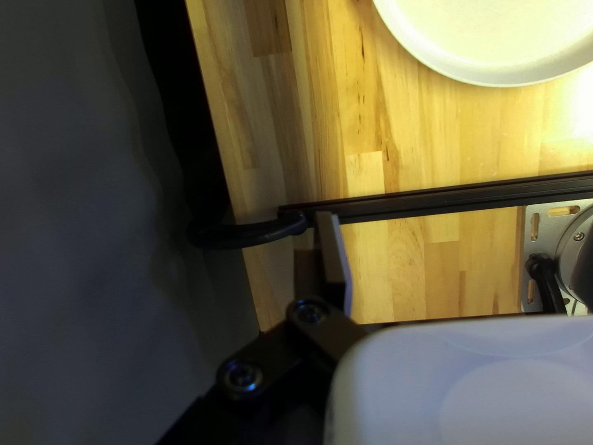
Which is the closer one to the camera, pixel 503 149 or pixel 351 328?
pixel 351 328

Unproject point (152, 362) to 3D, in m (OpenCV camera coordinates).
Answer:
(-0.154, 0.150, 0.461)

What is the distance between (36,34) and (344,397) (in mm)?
393

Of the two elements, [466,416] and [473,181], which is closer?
[466,416]

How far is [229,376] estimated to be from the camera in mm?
92

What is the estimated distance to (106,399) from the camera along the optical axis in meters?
0.386

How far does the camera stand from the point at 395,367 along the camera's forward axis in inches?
2.82

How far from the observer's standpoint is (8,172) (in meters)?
0.307

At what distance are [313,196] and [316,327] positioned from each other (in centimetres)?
34.9

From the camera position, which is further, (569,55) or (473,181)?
(473,181)

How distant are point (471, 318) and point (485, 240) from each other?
0.098 meters

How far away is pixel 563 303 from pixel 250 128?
1.137 ft

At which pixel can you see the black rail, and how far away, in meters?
(462,198), 0.430 meters

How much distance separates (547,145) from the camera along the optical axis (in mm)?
409

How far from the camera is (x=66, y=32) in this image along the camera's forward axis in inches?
14.99

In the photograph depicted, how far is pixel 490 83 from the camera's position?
37.3cm

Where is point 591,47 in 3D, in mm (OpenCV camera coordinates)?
(234, -139, 362)

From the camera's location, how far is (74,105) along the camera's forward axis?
381 mm
